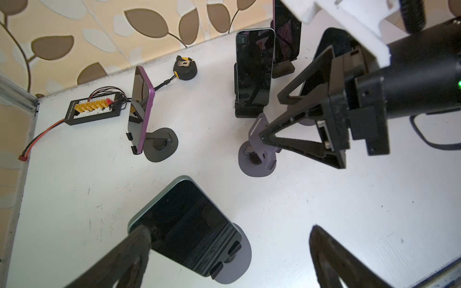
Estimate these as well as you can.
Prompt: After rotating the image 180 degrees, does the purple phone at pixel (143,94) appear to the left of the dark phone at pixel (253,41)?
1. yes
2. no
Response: 2

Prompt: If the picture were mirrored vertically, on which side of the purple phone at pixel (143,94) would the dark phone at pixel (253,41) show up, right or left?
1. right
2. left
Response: 1

